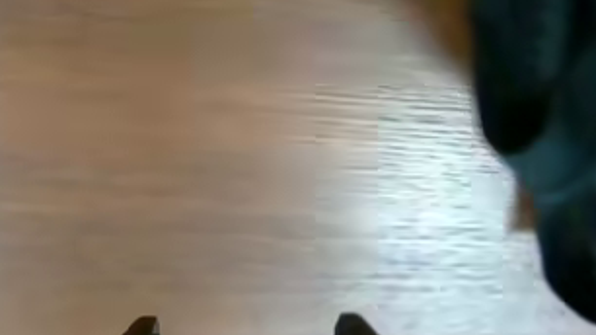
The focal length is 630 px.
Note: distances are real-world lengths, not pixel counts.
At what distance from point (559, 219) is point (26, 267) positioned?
172mm

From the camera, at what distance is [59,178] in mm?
176

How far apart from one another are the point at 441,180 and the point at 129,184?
0.10 metres

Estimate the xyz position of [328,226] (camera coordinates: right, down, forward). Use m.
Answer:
(0.009, 0.019, 0.206)

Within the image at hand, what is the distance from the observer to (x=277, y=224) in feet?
0.66

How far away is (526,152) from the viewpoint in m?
0.19

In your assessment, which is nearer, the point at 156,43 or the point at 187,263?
the point at 156,43

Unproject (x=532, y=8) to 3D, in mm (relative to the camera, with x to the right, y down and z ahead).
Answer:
(63, -43, 172)

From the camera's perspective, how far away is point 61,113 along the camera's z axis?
0.540 ft

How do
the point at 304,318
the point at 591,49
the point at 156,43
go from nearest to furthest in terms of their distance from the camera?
the point at 156,43
the point at 591,49
the point at 304,318

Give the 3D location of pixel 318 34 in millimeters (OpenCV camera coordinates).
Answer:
(5, -35, 166)

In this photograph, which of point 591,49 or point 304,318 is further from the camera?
point 304,318

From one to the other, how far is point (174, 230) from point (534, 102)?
114mm

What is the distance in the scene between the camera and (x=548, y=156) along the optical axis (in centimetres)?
19.5

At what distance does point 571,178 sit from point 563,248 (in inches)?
1.27

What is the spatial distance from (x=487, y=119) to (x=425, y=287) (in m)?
0.07

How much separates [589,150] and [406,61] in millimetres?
67

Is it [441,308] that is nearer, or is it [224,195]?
[224,195]

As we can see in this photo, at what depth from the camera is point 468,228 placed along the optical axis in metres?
0.22

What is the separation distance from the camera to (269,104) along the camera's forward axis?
0.576ft

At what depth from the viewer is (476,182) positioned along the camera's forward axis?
0.679 ft

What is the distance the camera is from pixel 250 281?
0.700ft

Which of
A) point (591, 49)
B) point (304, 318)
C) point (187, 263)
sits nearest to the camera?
point (591, 49)
